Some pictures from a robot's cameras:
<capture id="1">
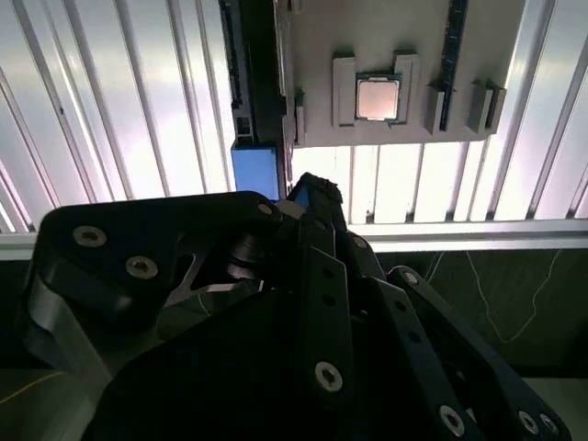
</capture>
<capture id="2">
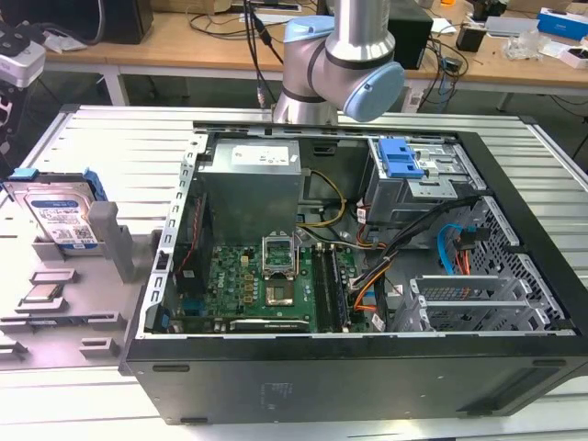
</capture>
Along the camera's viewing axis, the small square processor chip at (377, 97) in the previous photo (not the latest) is 11.4 inches out.
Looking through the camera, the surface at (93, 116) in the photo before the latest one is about 12.7 inches away.
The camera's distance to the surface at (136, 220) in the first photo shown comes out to 3.2 inches.
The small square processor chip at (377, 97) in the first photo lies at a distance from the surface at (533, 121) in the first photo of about 5.7 inches.
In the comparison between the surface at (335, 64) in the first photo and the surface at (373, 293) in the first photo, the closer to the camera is the surface at (373, 293) in the first photo.
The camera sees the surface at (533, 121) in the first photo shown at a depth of 12.3 inches.
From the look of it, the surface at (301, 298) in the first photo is 3.2 inches from the camera.
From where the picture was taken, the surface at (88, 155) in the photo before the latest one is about 13.5 inches away.
